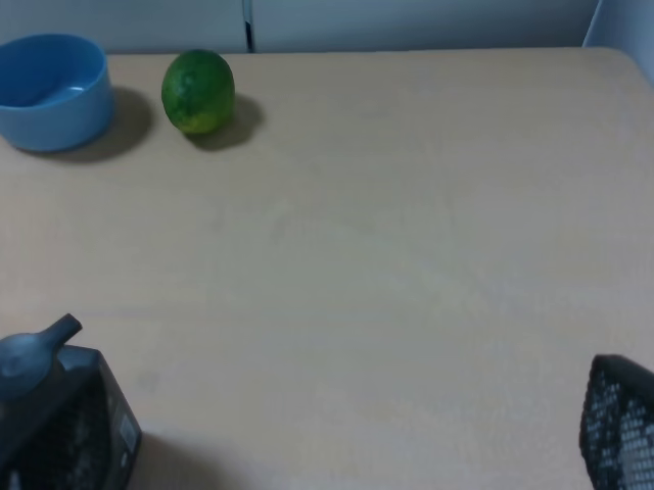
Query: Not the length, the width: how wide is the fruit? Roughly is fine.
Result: 64 mm
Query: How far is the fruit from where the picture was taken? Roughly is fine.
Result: 526 mm
